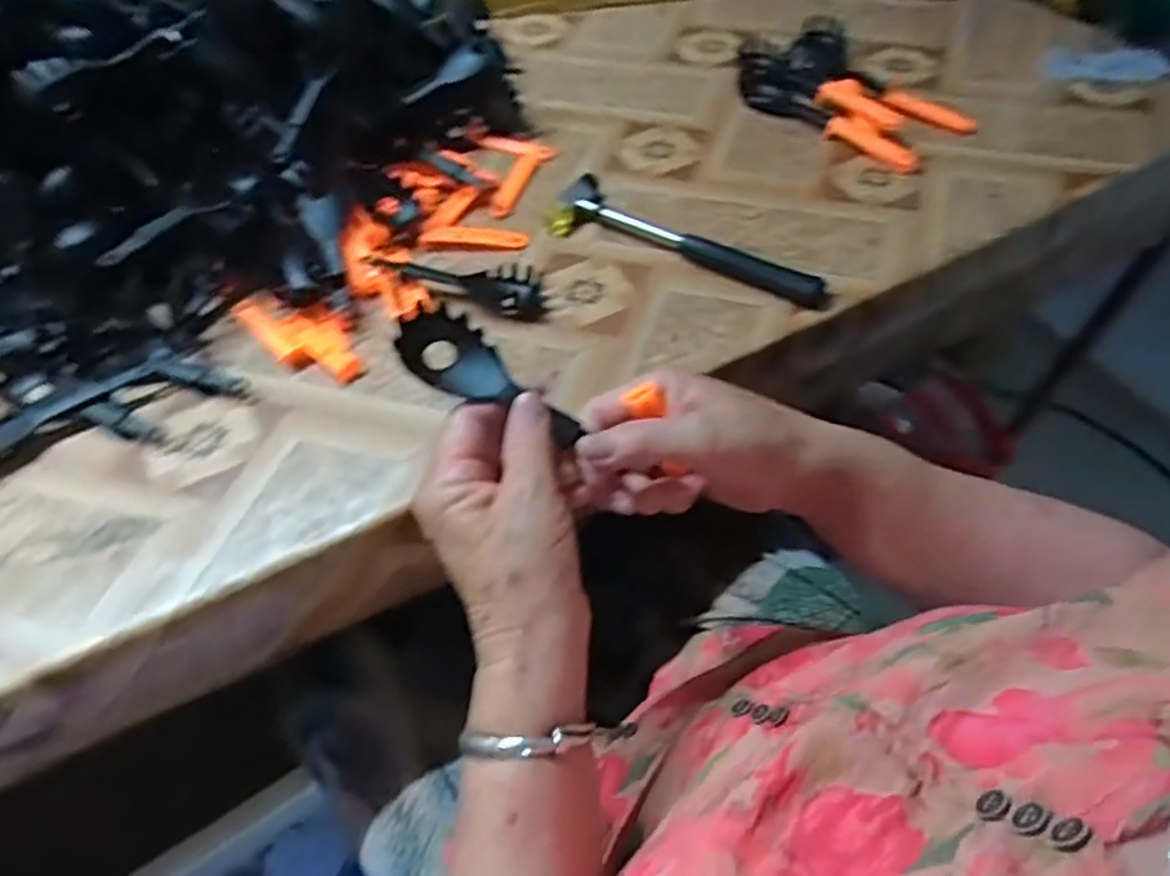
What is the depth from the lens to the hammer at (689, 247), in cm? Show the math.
Opposite edges: (560, 202), (826, 282)
True span across the line of sight: about 20.6 cm
Span in pixels = sqrt((826 - 560)^2 + (282 - 202)^2) = 278 px
Focal length: about 720 px
Depth = focal length * true span / span in pixels = 720 * 20.6 / 278 = 53.4 cm
